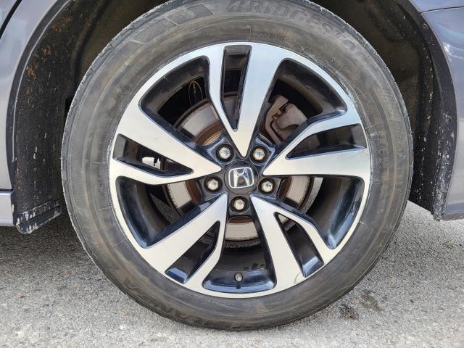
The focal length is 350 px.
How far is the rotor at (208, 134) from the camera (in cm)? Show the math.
Opposite edges: (166, 185), (321, 185)
True size ~ 32.5 cm
Size in the image = 321 - 166 = 155 px
Distance from the camera = focal length * true size / size in the image = 350 * 32.5 / 155 = 73.4 cm
